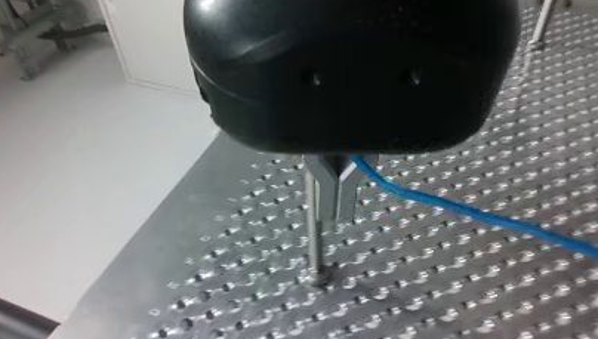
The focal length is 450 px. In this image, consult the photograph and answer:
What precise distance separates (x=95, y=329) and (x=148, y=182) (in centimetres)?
118.1

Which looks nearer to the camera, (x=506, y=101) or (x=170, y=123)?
(x=506, y=101)

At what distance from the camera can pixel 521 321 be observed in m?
0.26

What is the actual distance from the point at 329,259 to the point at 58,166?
141.5cm

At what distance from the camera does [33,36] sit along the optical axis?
5.787ft

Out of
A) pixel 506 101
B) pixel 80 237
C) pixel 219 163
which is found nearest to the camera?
pixel 219 163

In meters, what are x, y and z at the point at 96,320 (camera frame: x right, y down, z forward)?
(-0.122, 0.091, 0.270)

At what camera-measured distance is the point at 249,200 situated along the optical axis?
0.34m

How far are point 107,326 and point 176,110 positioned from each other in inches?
57.39

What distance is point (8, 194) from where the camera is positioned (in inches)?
54.59

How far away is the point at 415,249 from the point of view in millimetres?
300

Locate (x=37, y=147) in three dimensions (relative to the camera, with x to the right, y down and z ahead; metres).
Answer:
(-0.885, -0.075, 1.536)

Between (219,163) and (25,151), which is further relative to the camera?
(25,151)

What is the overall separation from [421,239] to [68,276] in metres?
1.13

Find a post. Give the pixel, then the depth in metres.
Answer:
(313, 239), 0.262 metres

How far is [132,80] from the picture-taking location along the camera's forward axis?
5.720ft

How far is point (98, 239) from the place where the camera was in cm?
125.7

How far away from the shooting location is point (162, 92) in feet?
5.69
